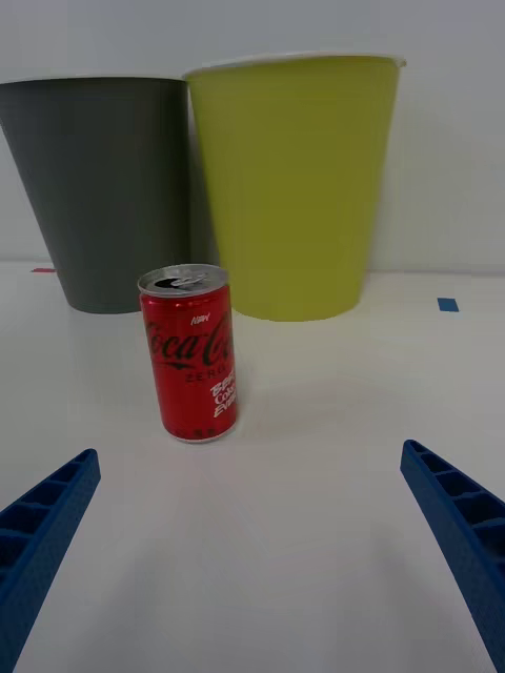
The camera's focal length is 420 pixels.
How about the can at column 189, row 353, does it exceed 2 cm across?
yes
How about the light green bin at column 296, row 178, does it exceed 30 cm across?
no
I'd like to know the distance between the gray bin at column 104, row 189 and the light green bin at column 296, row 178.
18.5 cm
